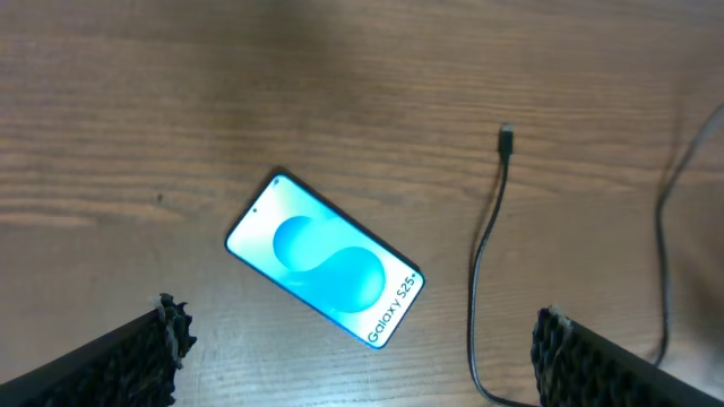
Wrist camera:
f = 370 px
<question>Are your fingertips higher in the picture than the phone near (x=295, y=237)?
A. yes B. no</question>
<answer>B</answer>
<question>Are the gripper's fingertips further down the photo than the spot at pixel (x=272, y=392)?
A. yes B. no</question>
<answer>B</answer>
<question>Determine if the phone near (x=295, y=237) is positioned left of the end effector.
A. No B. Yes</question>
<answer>B</answer>
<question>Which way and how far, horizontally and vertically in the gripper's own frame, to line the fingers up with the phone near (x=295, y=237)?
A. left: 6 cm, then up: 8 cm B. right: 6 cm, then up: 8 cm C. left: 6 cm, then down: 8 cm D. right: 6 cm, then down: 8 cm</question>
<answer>C</answer>
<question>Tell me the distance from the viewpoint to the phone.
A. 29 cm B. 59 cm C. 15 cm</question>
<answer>A</answer>
